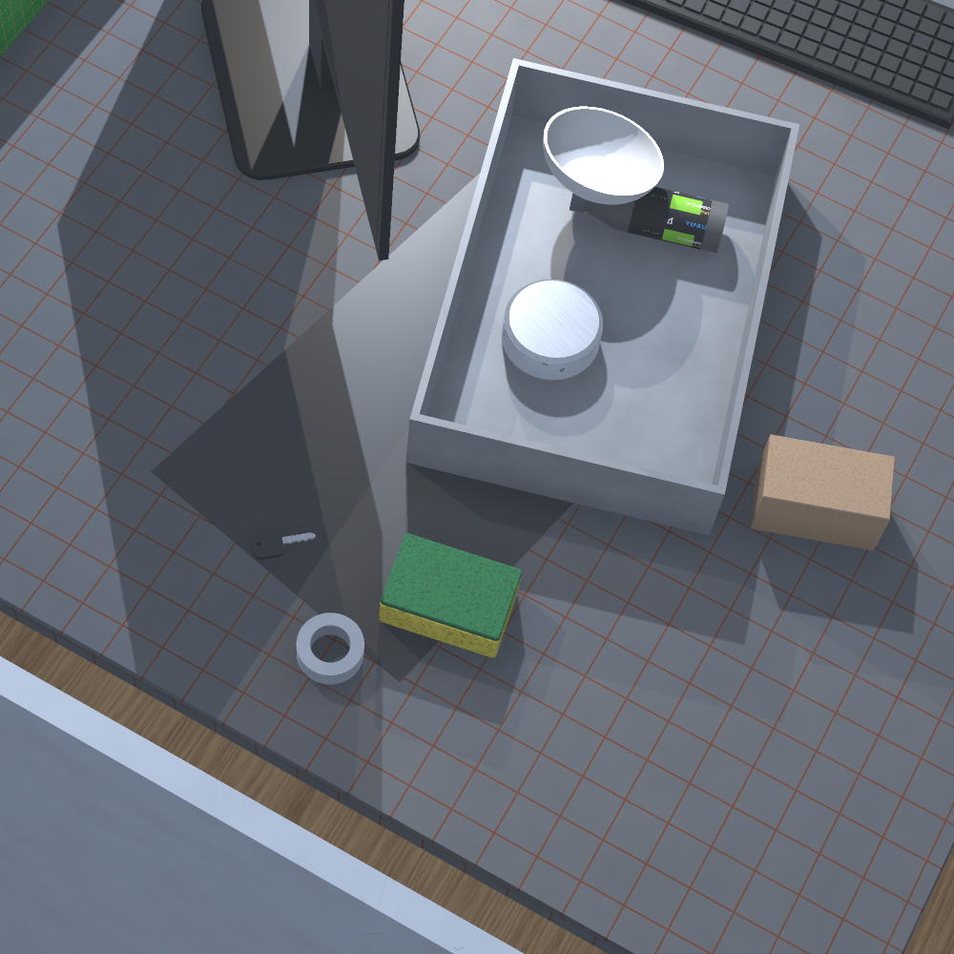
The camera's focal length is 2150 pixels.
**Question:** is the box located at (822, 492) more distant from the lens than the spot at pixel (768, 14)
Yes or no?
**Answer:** No

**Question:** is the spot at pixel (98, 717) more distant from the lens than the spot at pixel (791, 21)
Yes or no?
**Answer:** No

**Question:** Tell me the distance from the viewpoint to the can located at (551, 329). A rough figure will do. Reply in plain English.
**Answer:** About 183 centimetres.

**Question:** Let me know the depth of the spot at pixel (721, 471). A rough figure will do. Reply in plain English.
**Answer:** Maybe 173 centimetres.

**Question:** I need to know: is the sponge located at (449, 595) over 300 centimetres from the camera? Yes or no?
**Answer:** No

